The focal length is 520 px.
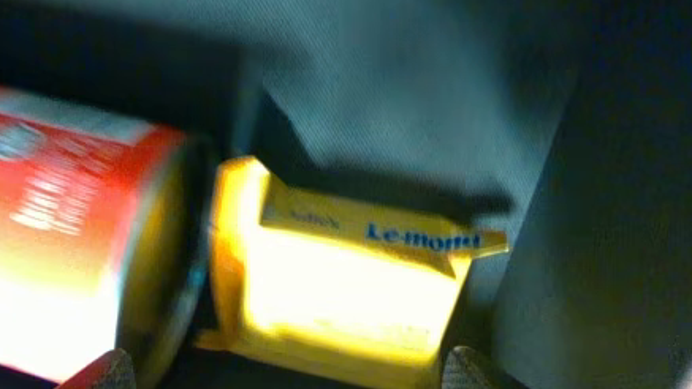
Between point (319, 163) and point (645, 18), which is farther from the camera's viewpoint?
point (319, 163)

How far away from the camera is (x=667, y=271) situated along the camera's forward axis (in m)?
0.085

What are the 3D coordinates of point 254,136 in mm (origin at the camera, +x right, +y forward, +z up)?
(-27, 149, 17)

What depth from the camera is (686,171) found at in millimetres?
88

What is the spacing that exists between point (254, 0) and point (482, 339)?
11.8 cm

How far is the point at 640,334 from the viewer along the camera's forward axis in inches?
3.47

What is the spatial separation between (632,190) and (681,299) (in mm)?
26

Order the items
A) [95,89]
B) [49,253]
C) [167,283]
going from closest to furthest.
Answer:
[49,253] → [167,283] → [95,89]

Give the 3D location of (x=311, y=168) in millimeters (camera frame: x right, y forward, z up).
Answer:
(-11, 151, 8)

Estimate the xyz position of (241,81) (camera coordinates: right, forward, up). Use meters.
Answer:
(-0.030, 0.144, 0.032)

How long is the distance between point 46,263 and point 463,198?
0.355 feet

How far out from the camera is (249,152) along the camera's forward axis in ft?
0.495

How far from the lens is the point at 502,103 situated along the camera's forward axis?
0.465ft

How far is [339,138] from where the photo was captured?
0.148 metres

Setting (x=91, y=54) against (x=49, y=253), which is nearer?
(x=49, y=253)

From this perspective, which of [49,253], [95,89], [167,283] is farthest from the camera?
[95,89]

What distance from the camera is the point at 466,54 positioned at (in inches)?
5.45

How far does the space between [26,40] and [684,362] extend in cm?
17.3

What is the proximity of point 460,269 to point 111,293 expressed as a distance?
8.5 cm

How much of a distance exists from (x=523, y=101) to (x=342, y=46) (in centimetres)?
5.0

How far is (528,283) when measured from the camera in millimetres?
138

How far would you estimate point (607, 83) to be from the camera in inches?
4.86

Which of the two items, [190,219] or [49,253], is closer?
[49,253]
